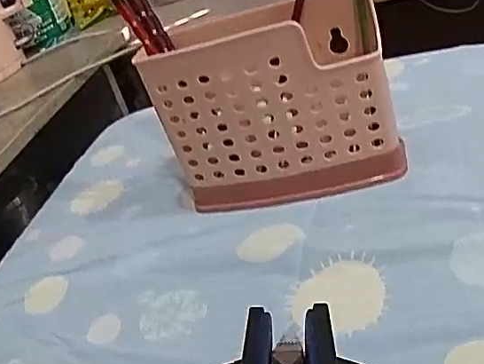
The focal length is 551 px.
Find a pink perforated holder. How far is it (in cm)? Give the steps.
Location: (277, 125)
Edge pixels: (165, 130), (387, 80)
Apparent span = √((387 − 165)² + (130 − 80)²) = 228 px
Actual span ≈ 18.0 cm
Depth = focal length × actual span ÷ apparent span = 551 × 18.0 ÷ 228 = 43.5 cm
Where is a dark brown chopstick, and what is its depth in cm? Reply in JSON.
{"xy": [287, 361], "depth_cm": 11.5}
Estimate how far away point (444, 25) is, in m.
0.884
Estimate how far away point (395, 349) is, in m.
0.303
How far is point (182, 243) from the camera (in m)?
0.440
